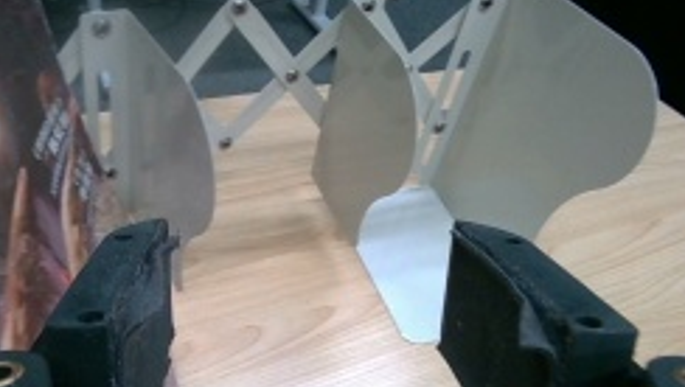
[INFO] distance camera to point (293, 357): 344 mm
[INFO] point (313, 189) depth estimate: 458 mm
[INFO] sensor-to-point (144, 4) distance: 1958 mm
